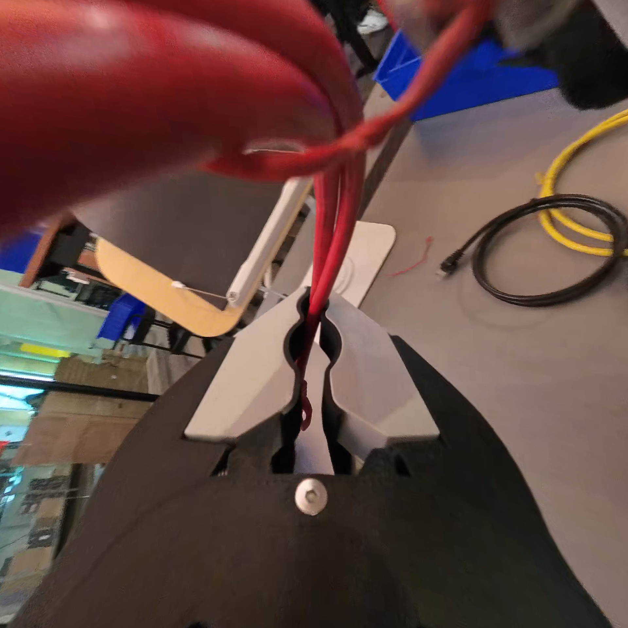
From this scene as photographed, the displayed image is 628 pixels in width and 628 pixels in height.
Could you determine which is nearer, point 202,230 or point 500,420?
point 500,420

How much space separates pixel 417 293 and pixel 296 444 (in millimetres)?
292

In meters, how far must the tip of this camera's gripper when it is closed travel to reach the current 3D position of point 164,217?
0.319

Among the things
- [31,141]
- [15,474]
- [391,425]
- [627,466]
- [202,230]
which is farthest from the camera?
[15,474]

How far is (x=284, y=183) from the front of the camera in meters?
0.330

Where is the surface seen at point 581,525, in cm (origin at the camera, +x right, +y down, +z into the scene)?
(19.4, 15.4, 19.2)

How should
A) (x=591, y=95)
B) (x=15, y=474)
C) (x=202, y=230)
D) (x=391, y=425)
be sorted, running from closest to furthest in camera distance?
(x=391, y=425)
(x=591, y=95)
(x=202, y=230)
(x=15, y=474)

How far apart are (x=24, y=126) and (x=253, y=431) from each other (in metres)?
0.063

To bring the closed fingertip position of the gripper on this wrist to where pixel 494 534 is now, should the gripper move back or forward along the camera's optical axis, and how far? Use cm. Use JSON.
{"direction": "back", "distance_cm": 10.7}

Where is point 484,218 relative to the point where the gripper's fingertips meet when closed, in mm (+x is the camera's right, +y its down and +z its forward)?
(207, -102, 170)

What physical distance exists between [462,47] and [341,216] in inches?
1.71

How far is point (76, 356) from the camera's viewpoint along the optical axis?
331.1cm

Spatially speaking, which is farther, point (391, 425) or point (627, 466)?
point (627, 466)

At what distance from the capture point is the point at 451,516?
1.83 inches

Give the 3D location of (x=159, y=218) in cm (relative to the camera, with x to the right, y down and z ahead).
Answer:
(-21.5, -13.3, 36.6)

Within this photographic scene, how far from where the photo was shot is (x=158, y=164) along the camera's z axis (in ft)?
0.124

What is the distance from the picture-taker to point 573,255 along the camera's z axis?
0.248 metres

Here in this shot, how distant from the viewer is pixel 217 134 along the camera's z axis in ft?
0.132

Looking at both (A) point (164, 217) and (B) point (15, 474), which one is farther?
(B) point (15, 474)

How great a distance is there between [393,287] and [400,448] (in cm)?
34.3

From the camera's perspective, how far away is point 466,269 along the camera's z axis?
31.6 cm

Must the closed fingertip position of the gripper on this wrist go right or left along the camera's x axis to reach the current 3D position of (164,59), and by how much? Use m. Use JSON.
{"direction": "left", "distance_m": 0.019}

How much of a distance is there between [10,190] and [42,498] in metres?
6.087

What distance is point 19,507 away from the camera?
3630mm

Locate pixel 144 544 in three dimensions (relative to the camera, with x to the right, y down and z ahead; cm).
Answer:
(-2.8, 3.8, 4.3)

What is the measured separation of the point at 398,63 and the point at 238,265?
42.4 cm

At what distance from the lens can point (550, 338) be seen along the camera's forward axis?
0.785ft
